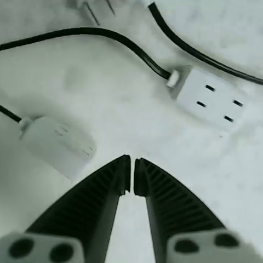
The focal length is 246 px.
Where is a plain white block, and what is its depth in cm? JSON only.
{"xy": [56, 140], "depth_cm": 16.9}
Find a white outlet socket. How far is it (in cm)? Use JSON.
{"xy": [209, 98], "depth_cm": 16.9}
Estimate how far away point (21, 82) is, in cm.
18.0
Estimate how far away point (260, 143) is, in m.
0.201
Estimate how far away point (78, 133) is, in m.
0.193
